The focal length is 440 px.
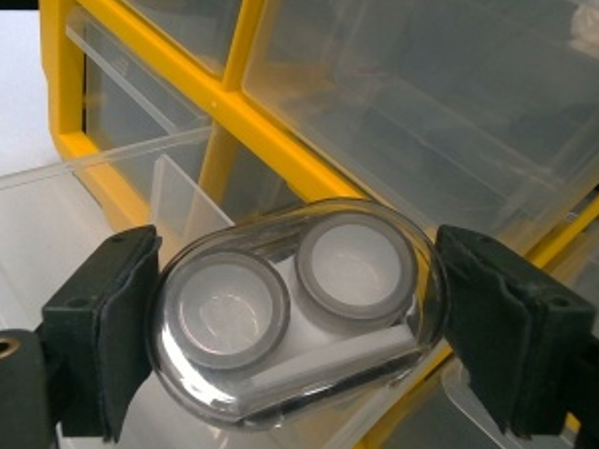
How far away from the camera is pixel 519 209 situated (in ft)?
0.391

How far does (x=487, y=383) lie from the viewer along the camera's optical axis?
0.268 feet

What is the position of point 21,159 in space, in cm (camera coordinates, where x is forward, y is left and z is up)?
(26.5, 18.0, 4.2)

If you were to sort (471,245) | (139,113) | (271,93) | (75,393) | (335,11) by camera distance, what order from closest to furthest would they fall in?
(75,393) < (471,245) < (335,11) < (271,93) < (139,113)

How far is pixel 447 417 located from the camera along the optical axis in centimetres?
15.4

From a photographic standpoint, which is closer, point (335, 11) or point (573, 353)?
point (573, 353)

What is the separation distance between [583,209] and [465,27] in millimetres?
53

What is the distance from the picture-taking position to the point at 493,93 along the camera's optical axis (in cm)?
11.4

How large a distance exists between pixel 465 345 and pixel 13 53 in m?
0.418

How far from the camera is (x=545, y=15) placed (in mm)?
102

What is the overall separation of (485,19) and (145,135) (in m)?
0.167

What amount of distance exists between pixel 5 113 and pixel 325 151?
0.266 metres

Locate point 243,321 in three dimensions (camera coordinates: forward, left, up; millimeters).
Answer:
(79, 10, -18)

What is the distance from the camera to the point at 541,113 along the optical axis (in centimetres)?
10.9

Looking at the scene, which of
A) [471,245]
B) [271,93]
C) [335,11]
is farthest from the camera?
[271,93]

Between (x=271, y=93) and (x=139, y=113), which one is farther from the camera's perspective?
(x=139, y=113)

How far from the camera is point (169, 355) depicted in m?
0.078

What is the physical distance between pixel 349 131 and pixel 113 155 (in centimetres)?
8.1

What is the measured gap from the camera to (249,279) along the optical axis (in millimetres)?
82

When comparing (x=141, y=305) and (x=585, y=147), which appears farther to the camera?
(x=585, y=147)

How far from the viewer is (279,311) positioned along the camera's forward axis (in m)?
0.080

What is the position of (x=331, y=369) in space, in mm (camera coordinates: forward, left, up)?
(79, -6, -26)
